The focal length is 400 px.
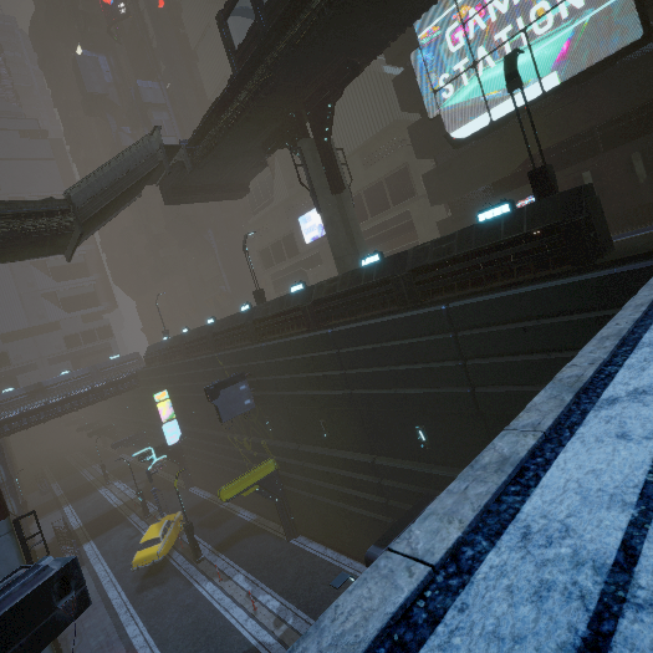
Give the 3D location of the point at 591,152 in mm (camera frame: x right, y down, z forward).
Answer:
(12657, -8321, 18067)

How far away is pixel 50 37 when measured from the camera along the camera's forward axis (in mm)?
78022

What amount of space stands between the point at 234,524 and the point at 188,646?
32.5 ft

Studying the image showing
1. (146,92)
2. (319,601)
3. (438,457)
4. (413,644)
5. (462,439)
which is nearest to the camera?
(413,644)

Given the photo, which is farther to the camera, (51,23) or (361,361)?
(51,23)

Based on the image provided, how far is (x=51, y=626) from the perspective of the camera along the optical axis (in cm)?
932

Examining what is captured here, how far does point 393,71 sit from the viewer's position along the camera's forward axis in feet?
113

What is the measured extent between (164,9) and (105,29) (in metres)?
16.4

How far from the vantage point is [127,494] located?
4362 cm

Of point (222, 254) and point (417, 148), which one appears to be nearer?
point (417, 148)

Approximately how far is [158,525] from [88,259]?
69.5 metres

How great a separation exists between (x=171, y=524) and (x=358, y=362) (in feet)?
68.7

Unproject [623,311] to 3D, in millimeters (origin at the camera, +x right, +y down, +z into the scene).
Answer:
(3487, -182, 4540)

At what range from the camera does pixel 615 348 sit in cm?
354

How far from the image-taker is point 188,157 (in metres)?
22.7

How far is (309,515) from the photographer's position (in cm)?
2397

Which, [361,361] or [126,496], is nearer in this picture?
[361,361]

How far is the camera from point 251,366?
23635 mm

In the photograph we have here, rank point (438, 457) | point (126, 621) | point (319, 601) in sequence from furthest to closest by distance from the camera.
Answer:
point (126, 621), point (319, 601), point (438, 457)

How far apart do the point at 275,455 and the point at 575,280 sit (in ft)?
64.7

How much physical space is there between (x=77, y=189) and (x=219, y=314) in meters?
38.2

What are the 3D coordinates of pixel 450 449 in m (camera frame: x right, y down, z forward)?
(4.49, 4.38, 14.42)

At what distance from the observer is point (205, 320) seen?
64.3m
